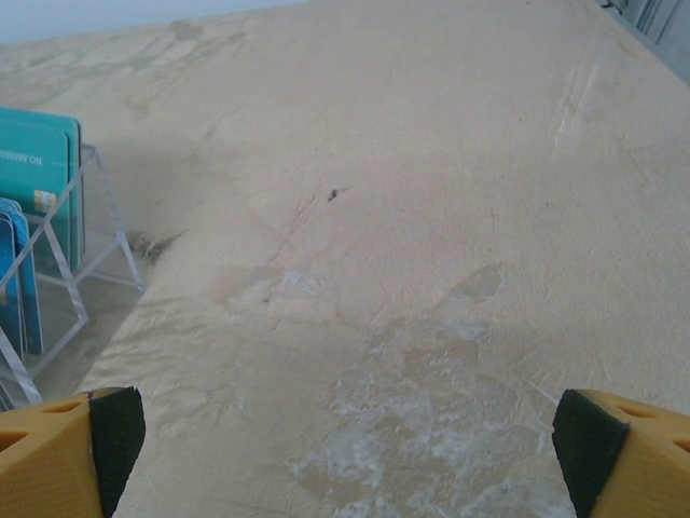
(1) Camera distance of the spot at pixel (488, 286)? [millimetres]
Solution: around 181 millimetres
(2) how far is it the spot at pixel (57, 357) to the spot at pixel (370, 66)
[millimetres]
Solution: around 258 millimetres
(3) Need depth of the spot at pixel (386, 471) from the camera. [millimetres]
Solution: around 142 millimetres
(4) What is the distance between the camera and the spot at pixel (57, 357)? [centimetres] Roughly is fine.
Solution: around 18 centimetres
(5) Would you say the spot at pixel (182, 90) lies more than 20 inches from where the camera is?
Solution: no
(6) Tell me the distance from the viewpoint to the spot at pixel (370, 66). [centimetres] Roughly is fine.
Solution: around 30 centimetres
